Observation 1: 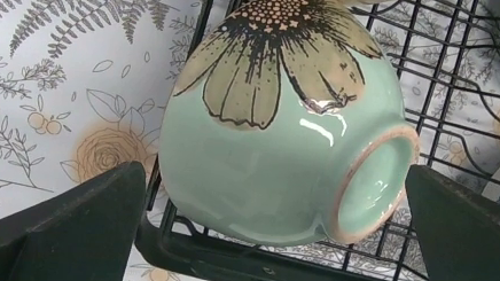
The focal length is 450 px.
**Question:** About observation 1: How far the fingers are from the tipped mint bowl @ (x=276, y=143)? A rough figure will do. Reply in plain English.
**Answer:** About 1 cm from the tipped mint bowl @ (x=276, y=143).

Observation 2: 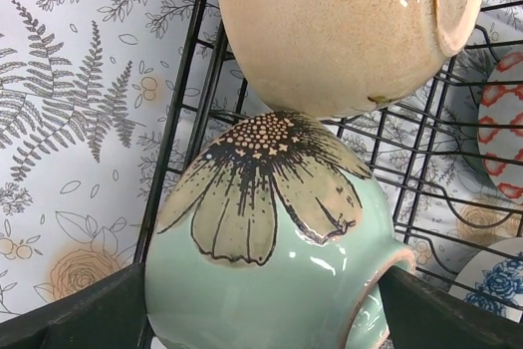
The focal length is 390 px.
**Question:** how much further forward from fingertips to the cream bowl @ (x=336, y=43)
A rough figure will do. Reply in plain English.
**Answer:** Around 4 cm to go.

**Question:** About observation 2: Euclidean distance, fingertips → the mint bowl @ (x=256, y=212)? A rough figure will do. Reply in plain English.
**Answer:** Something like 4 cm.

